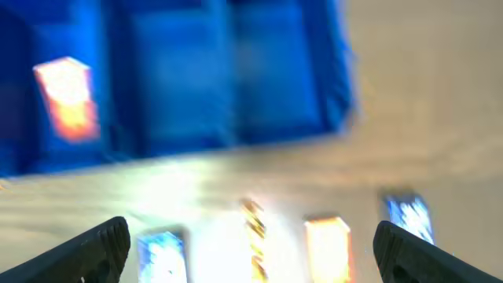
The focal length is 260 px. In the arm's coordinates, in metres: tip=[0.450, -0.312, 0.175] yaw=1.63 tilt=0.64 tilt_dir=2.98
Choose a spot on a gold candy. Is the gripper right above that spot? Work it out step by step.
Gold candy: pixel (253, 229)
Where the gripper would land: (230, 201)
Error right in the picture ≈ 0.025 m
Error up in the picture ≈ -0.029 m
Picture right, in the arm's axes = (cos(yaw), sin(yaw)) = (cos(1.63), sin(1.63)) = (-0.059, 0.998)
Picture up, in the arm's axes = (-sin(yaw), cos(yaw)) = (-0.998, -0.059)
Move = error right * picture right + error up * picture up = 0.025 * (-0.059, 0.998) + (-0.029) * (-0.998, -0.059) = (0.027, 0.027) m
New position = tip + move = (0.450, -0.312) + (0.027, 0.027) = (0.477, -0.285) m
Length of the move = sqrt(0.027^2 + 0.027^2) = 0.038 m
Lined up (within 0.02 m)? 0.038 >= 0.02, so no
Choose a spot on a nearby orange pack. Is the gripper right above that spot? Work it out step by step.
Nearby orange pack: pixel (326, 248)
Where the gripper would land: (230, 201)
Error right in the picture ≈ 0.103 m
Error up in the picture ≈ -0.047 m
Picture right, in the arm's axes = (cos(yaw), sin(yaw)) = (cos(1.63), sin(1.63)) = (-0.059, 0.998)
Picture up, in the arm's axes = (-sin(yaw), cos(yaw)) = (-0.998, -0.059)
Move = error right * picture right + error up * picture up = 0.103 * (-0.059, 0.998) + (-0.047) * (-0.998, -0.059) = (0.041, 0.106) m
New position = tip + move = (0.450, -0.312) + (0.041, 0.106) = (0.491, -0.206) m
Length of the move = sqrt(0.041^2 + 0.106^2) = 0.114 m
Lined up (within 0.02 m)? 0.114 >= 0.02, so no
